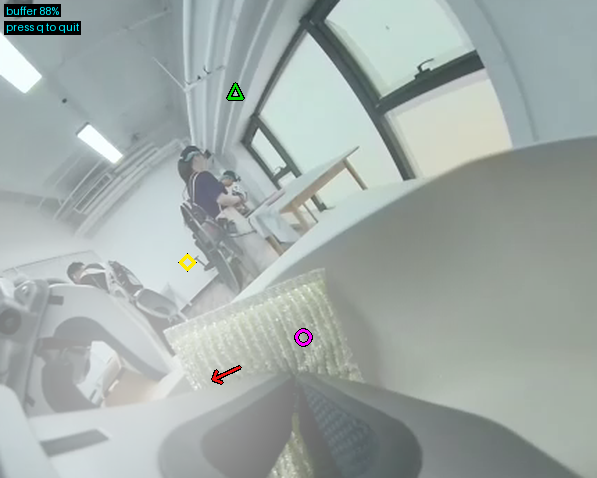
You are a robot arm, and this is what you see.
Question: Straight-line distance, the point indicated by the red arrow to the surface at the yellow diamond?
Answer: 456 cm

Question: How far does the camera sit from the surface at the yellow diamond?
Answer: Somewhere near 406 cm.

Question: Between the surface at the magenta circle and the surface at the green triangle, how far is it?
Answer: Around 273 cm.

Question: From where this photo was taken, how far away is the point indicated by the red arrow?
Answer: It's roughly 11 cm from the lens.

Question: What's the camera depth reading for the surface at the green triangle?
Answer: The depth is 211 cm.

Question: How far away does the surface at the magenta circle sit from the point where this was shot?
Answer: I'd say 12 cm.

